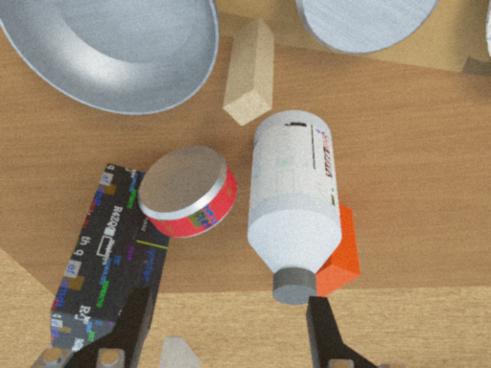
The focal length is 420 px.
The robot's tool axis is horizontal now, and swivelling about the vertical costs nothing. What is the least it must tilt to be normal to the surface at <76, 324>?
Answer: 90 deg
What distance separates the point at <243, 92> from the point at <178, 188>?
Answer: 0.137 m
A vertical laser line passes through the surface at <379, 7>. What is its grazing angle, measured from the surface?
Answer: 90 deg
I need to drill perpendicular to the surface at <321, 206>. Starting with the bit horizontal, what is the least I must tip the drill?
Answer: 0 deg
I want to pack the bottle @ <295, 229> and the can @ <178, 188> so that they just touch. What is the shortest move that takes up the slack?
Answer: 0.019 m
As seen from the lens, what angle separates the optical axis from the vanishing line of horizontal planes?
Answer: 41 deg
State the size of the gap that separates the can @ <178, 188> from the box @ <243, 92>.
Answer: 0.090 m
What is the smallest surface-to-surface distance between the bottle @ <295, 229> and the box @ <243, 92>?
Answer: 0.063 m
